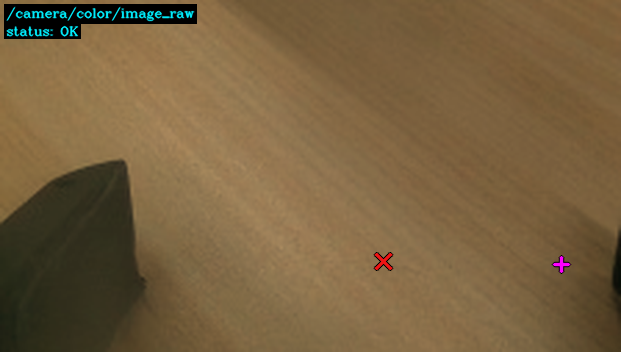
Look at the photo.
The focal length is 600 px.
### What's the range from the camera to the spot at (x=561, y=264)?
10.4 cm

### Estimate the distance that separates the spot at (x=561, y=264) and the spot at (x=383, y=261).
3.1 cm

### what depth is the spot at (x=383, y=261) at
10.5 cm

